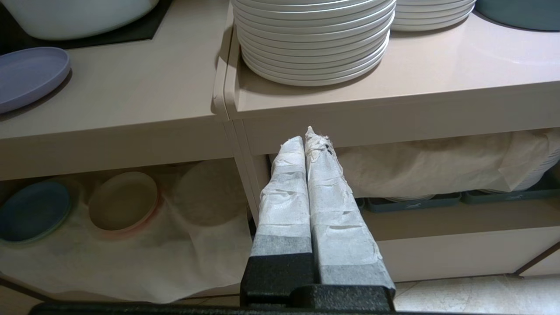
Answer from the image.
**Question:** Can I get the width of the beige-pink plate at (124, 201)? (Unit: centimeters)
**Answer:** around 19.1 cm

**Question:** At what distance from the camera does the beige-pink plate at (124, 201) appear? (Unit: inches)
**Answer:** around 32.0 in

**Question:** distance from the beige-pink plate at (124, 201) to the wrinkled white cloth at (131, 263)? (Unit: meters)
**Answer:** around 0.178 m

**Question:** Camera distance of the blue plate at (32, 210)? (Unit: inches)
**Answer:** around 31.9 in

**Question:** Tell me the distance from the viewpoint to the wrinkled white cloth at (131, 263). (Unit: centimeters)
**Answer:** around 74.0 cm

